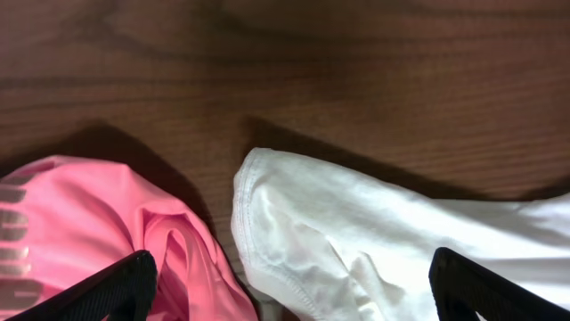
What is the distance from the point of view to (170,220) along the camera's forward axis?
0.19 m

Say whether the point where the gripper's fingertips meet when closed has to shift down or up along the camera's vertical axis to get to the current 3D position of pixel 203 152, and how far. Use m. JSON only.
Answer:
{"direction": "up", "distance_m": 0.040}

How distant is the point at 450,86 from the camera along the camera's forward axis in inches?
8.03

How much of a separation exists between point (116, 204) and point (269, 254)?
0.340ft

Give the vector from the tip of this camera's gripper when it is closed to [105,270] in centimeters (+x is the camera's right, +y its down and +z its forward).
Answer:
(-4.7, -0.5, -1.9)

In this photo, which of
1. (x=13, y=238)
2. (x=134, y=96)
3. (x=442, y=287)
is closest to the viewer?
(x=442, y=287)

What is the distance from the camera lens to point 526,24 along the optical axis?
202mm

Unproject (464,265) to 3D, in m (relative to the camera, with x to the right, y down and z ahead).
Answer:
(0.048, 0.028, 0.078)

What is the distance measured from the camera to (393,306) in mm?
198

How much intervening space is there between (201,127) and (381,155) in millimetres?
130

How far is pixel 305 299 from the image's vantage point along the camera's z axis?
0.651 ft

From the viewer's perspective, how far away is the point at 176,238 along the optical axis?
19.8 centimetres

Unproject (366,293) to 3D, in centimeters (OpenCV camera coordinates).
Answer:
(5.4, 9.1, 19.7)

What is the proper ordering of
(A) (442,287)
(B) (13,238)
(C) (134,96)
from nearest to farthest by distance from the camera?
1. (A) (442,287)
2. (B) (13,238)
3. (C) (134,96)

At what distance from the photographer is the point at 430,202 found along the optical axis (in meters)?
0.18

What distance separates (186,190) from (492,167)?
0.22 metres

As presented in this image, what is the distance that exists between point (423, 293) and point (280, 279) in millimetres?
99

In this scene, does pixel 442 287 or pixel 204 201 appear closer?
pixel 442 287

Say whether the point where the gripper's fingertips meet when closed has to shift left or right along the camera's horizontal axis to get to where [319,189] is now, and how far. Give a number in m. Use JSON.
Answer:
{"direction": "right", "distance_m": 0.021}

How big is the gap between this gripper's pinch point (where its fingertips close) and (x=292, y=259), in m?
0.10

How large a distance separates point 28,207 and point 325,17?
22.0cm

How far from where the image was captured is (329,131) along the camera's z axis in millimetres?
206

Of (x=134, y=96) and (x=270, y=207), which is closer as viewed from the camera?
(x=270, y=207)

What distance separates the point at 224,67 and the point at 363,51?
99mm

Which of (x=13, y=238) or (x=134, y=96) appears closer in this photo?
(x=13, y=238)

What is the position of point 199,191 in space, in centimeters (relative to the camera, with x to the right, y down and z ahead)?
(-6.3, 2.2, 20.8)

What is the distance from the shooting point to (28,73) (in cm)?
20.7
